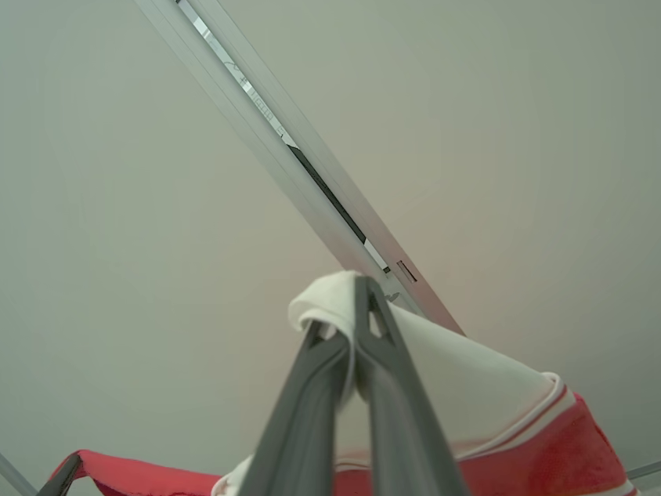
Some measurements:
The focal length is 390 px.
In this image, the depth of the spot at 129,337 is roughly 56.0 centimetres.
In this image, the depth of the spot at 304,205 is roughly 41.3 centimetres.
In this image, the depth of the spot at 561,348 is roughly 40.3 centimetres.
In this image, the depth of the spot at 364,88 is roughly 35.6 centimetres.
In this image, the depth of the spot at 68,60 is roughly 43.0 centimetres.
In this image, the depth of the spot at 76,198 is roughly 49.8 centimetres.
